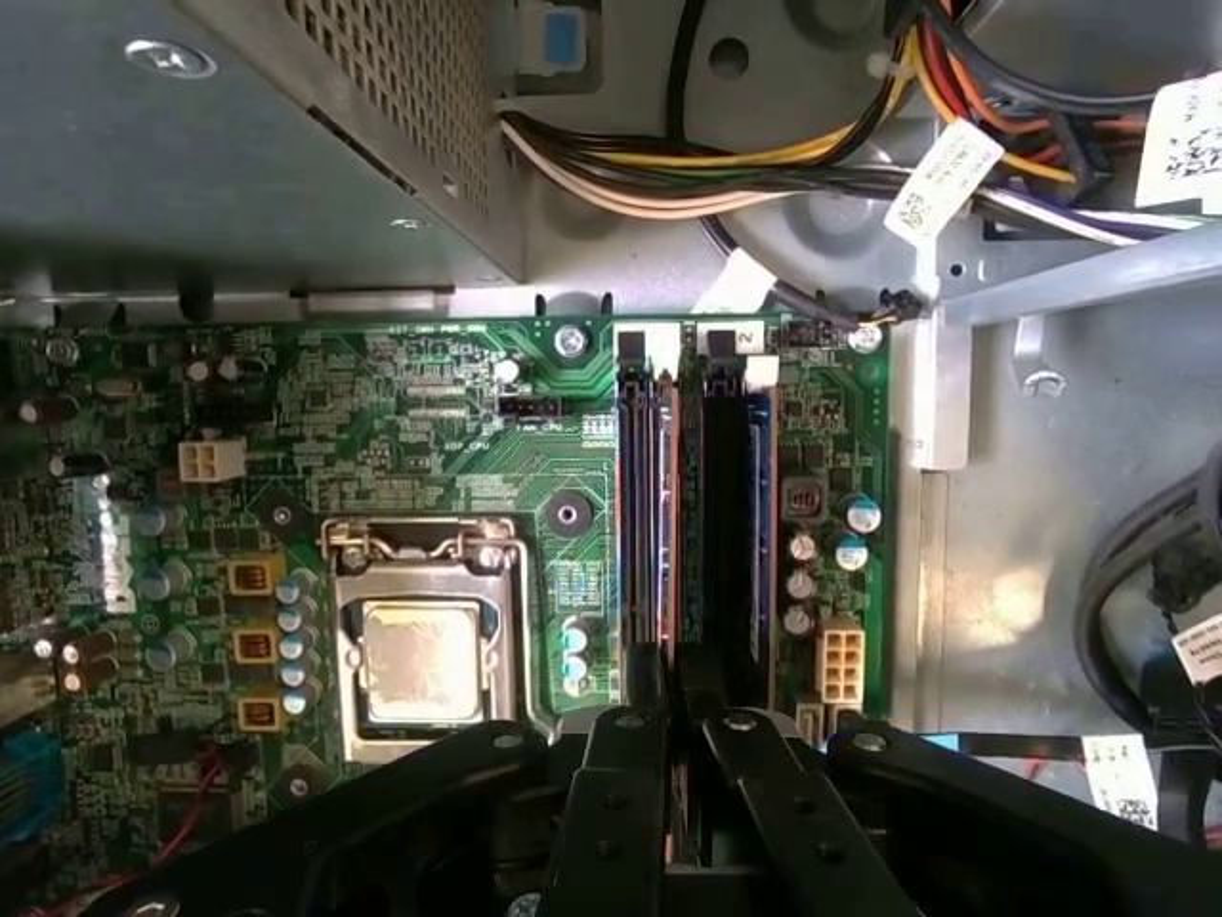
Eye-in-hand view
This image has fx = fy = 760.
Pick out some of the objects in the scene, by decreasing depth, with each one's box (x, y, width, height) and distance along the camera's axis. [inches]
- green motherboard: [0, 315, 892, 591]; 7.5 in
- black cable bundle: [1073, 443, 149, 310]; 7.4 in

